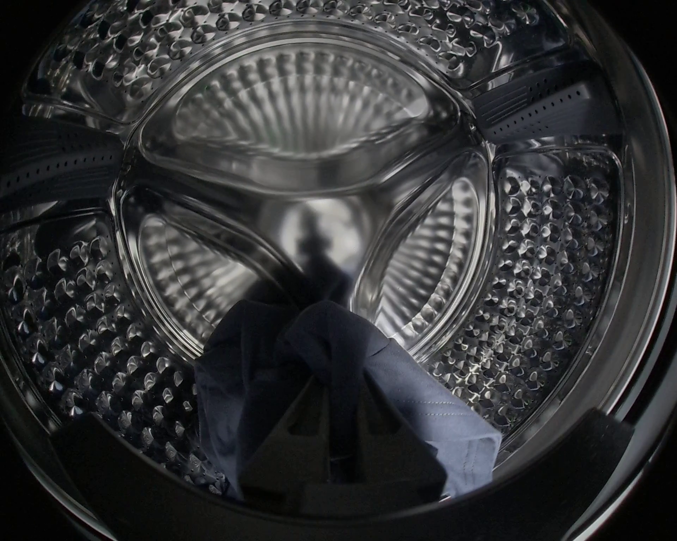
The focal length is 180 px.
Which is the more distant of point [182, 208] and point [478, 141]? Answer: point [478, 141]
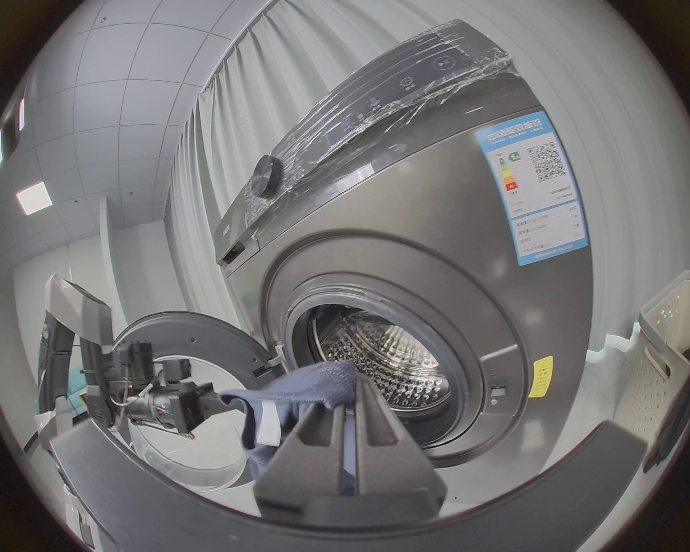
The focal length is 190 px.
Which is the more distant of point [315, 317] and point [310, 161]? Answer: point [315, 317]
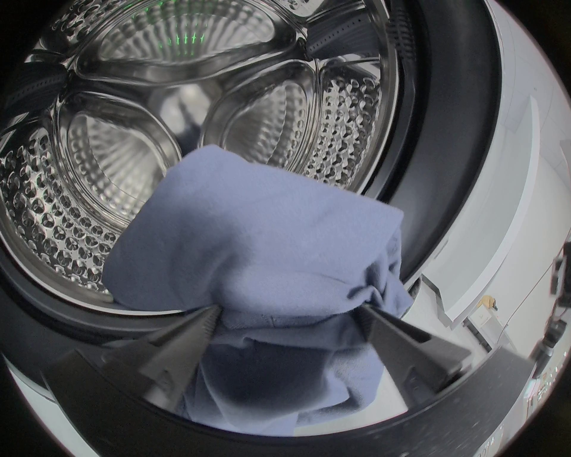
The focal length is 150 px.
Which is the more distant of point [354, 135] and point [282, 130]? Answer: point [282, 130]
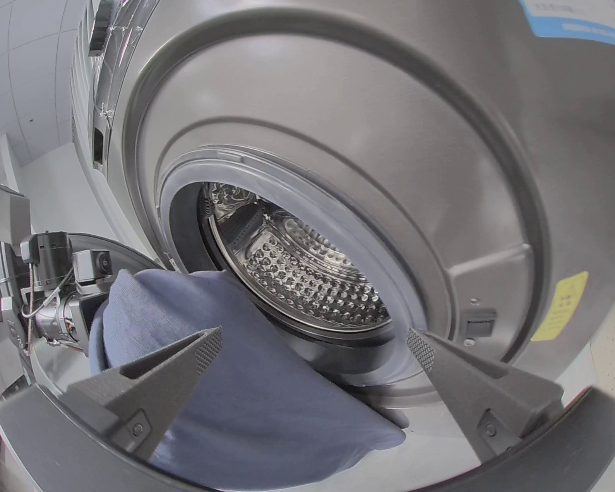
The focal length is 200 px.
Which is the more distant of point [415, 197] and point [375, 256]? Answer: point [375, 256]
